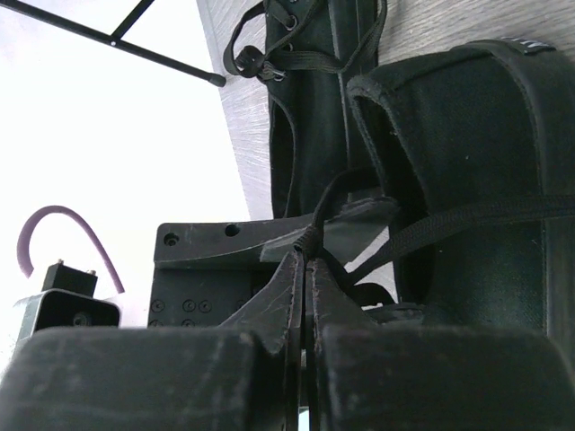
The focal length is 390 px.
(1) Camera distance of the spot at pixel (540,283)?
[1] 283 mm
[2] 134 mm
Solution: [2] 134 mm
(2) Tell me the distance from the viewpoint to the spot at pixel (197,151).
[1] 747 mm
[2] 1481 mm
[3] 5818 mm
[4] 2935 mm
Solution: [1] 747 mm
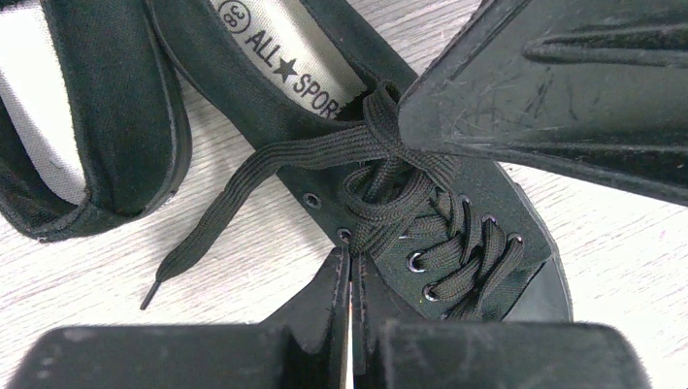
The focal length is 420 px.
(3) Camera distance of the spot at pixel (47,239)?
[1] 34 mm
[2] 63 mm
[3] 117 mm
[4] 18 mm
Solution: [3] 117 mm
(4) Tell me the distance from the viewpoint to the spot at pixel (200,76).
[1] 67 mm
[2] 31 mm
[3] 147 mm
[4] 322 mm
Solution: [3] 147 mm
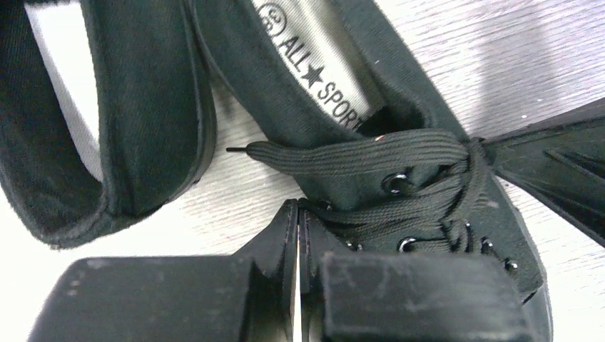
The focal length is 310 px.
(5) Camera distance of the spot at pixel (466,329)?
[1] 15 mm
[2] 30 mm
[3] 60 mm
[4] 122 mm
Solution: [2] 30 mm
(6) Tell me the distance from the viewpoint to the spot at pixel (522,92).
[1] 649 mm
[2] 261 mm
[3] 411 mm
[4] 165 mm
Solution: [4] 165 mm
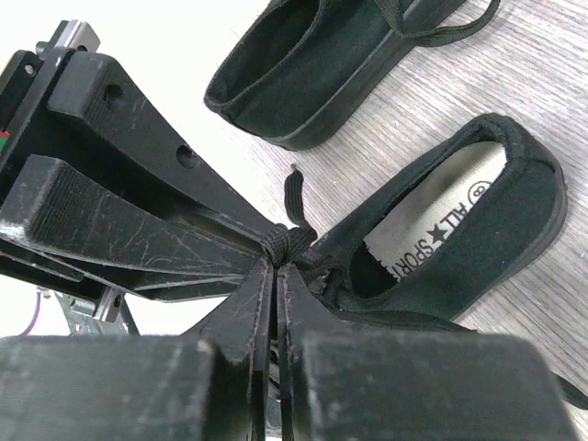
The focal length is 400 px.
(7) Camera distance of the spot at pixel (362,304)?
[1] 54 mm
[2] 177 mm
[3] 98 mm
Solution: [2] 177 mm
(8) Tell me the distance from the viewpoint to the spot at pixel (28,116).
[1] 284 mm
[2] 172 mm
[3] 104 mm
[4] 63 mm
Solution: [3] 104 mm
